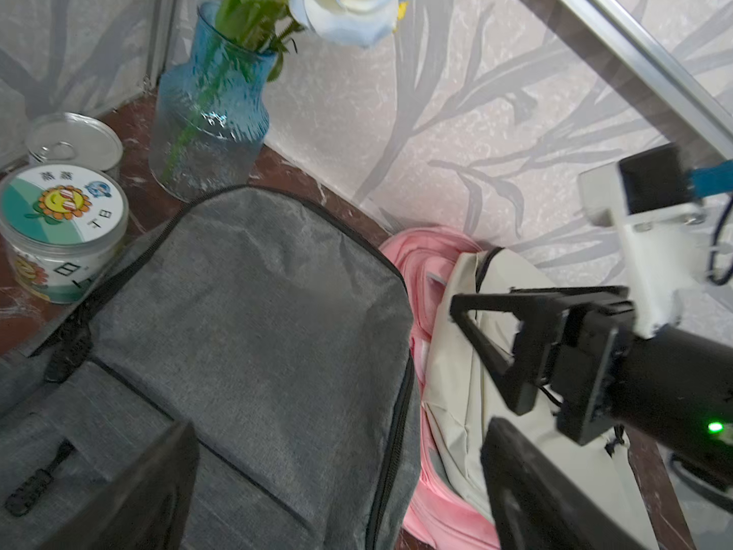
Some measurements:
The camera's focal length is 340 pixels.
[request] how much do we shift the wrist sideways to center the fingers on the black toothed zipper @ 72,351
[reply] 20.4 centimeters to the left
[request] Along the direction of approach, how far does the black toothed zipper @ 72,351 lie ahead of the tips?
[reply] 13.5 centimeters
[request] From the camera, how far is the zipper slider @ 18,504?
[reply] 20.0 centimeters
[request] left/right distance from the fingertips to the zipper slider @ 18,504
[reply] 18.9 centimeters to the left
